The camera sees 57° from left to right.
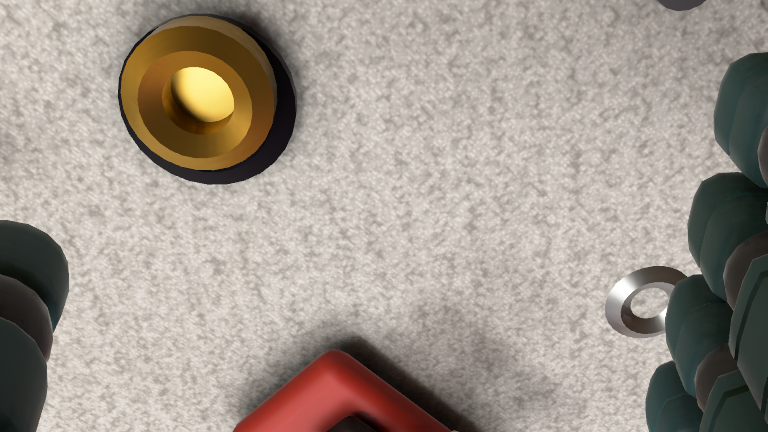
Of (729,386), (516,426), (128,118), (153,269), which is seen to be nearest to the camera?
(729,386)

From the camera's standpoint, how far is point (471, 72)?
0.338 m

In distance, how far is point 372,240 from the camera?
1.255 ft

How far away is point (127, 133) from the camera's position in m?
0.348

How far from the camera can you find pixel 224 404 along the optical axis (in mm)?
438

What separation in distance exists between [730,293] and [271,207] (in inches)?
10.36

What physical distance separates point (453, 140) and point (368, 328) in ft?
0.416

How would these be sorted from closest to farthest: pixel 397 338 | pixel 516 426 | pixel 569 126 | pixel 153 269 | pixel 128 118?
pixel 128 118 → pixel 569 126 → pixel 153 269 → pixel 397 338 → pixel 516 426

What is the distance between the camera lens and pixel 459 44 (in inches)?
13.04

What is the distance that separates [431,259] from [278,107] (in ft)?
0.402

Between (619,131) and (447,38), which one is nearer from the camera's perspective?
(447,38)

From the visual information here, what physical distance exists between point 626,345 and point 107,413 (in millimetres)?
323

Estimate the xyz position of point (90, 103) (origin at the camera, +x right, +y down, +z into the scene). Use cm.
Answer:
(-14.3, -5.5, 34.0)

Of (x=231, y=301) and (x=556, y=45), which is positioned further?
(x=231, y=301)

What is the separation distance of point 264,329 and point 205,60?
0.172 m

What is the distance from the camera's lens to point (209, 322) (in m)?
0.406

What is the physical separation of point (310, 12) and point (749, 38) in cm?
20.9

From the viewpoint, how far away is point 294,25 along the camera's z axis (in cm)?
32.5

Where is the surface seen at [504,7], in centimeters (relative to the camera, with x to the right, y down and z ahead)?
(5.6, -9.6, 32.4)

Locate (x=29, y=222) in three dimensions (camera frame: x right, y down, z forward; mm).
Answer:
(-188, 3, 371)

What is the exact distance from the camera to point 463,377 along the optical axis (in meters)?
0.432

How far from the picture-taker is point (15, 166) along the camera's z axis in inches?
13.99

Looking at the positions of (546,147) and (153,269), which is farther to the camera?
(153,269)
